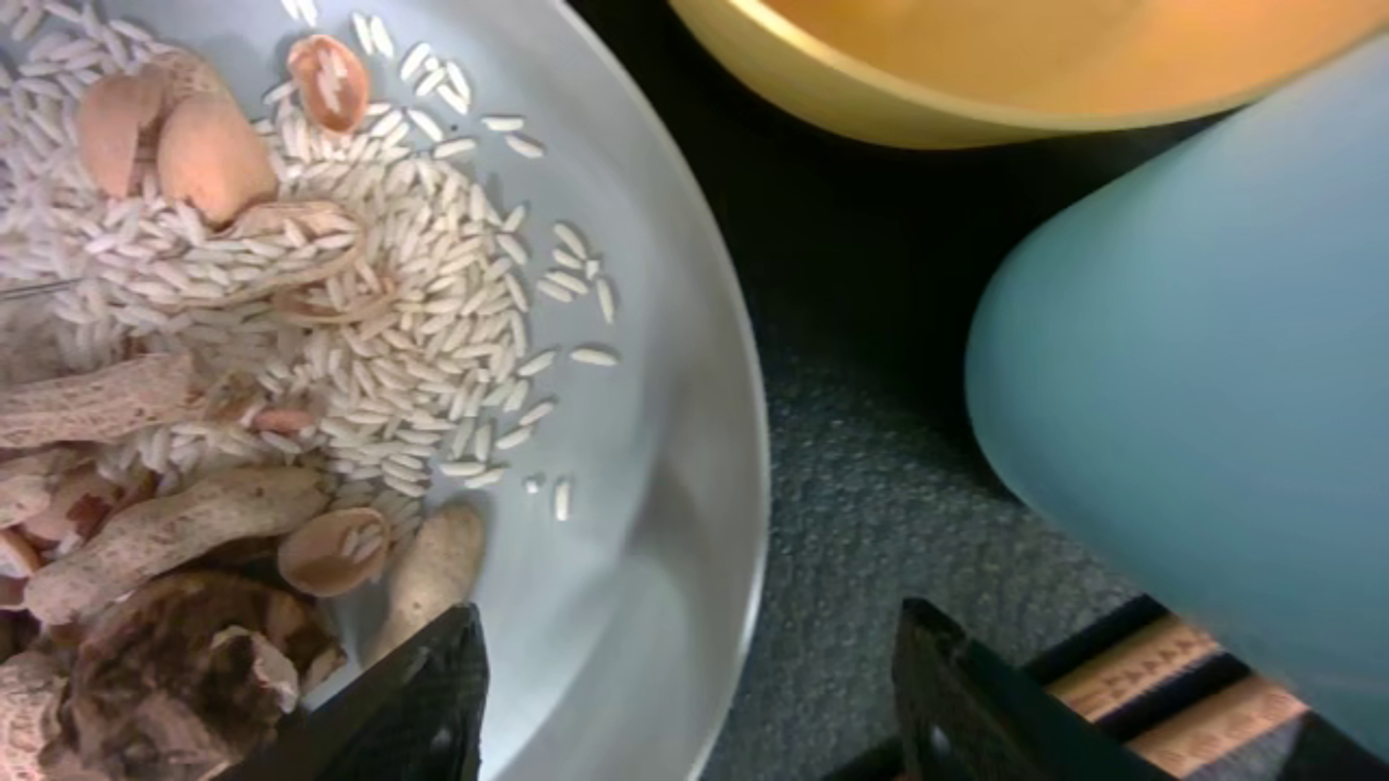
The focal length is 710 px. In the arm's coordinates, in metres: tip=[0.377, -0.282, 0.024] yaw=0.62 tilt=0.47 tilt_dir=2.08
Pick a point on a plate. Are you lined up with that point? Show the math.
Plate: pixel (619, 589)
Spot straight below the gripper: (684, 607)
Error right in the image: about -0.011 m
Error up in the image: about 0.000 m
Image right, in the arm's axes = (cos(yaw), sin(yaw)) = (cos(0.62), sin(0.62)) = (0.814, 0.581)
Image up, in the arm's axes = (-sin(yaw), cos(yaw)) = (-0.581, 0.814)
Move = error right * image right + error up * image up = -0.011 * (0.814, 0.581) + 0.000 * (-0.581, 0.814) = (-0.009, -0.006) m
New position = tip + move = (0.377, -0.282) + (-0.009, -0.006) = (0.368, -0.288) m
Length of the move = sqrt((-0.009)^2 + (-0.006)^2) = 0.011 m
Lined up (within 0.02 m)? 0.011 < 0.02, so yes
